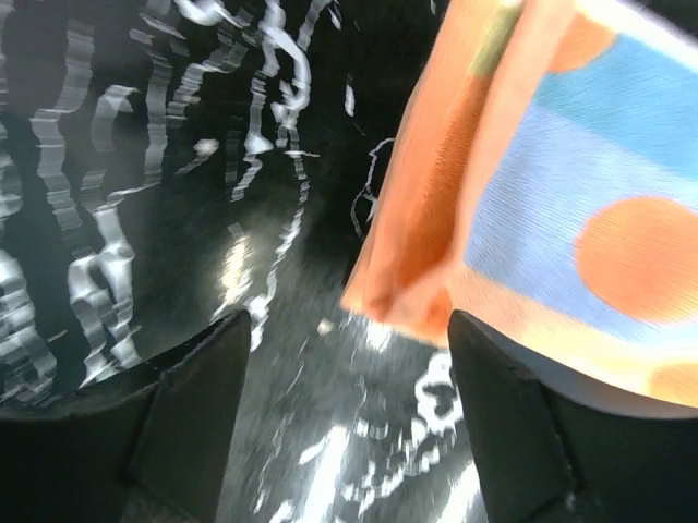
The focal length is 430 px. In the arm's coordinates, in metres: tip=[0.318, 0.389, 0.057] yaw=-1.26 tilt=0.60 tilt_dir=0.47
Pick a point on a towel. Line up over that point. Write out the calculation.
Towel: pixel (537, 213)
Where the gripper would land: (353, 305)
Offset right in the image ≈ 0.066 m
Offset up in the image ≈ 0.036 m
Image right, in the arm's axes = (cos(yaw), sin(yaw)) = (cos(-1.26), sin(-1.26)) = (0.306, -0.952)
Image up, in the arm's axes = (-sin(yaw), cos(yaw)) = (0.952, 0.306)
Move = offset right * image right + offset up * image up = 0.066 * (0.306, -0.952) + 0.036 * (0.952, 0.306) = (0.054, -0.052) m
New position = tip + move = (0.318, 0.389) + (0.054, -0.052) = (0.372, 0.337) m
Length of the move = sqrt(0.054^2 + (-0.052)^2) = 0.075 m
Lined up before the move (within 0.02 m)? 0.075 >= 0.02, so no
